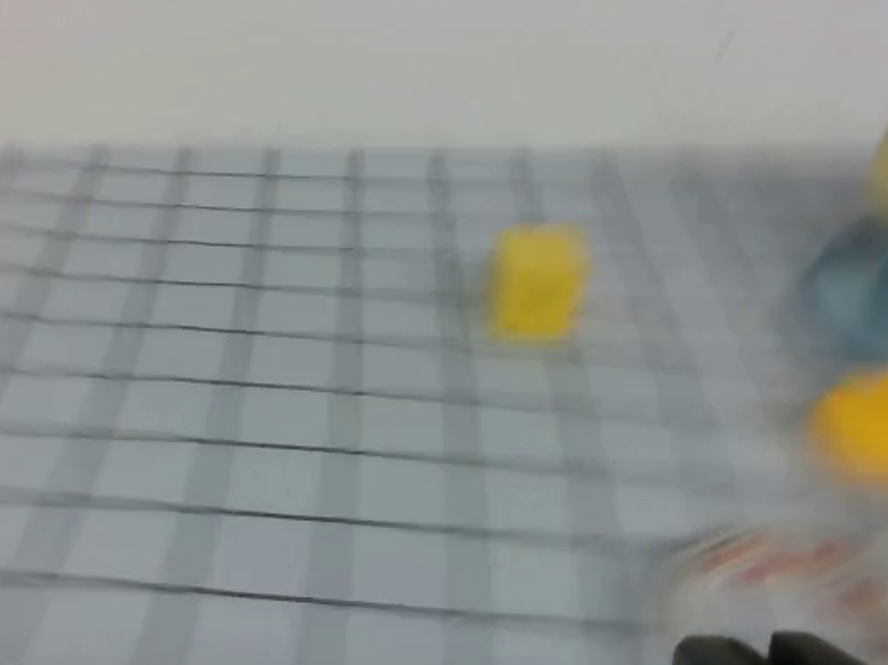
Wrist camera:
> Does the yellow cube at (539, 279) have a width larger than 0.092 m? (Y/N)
N
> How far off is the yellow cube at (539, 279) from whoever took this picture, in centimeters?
Estimated at 47.3 cm.
